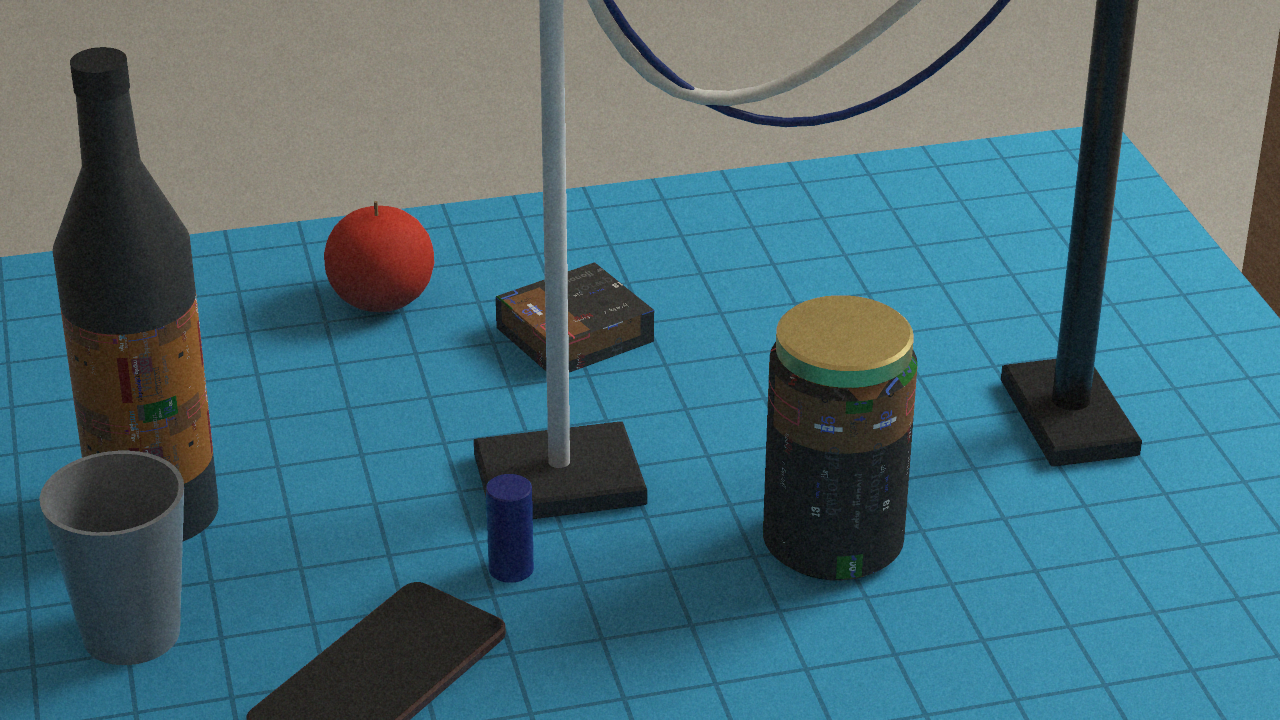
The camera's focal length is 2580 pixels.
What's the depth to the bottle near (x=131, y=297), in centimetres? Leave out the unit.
142
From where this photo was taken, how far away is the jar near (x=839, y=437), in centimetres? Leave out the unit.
143
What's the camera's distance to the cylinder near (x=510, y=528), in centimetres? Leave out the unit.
147
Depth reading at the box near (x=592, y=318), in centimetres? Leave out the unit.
168
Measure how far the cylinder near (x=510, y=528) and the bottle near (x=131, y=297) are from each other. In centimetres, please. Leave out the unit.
25
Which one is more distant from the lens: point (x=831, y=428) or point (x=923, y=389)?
point (x=923, y=389)
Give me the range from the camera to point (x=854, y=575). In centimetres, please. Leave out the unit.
149
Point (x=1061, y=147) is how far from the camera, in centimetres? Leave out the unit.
193
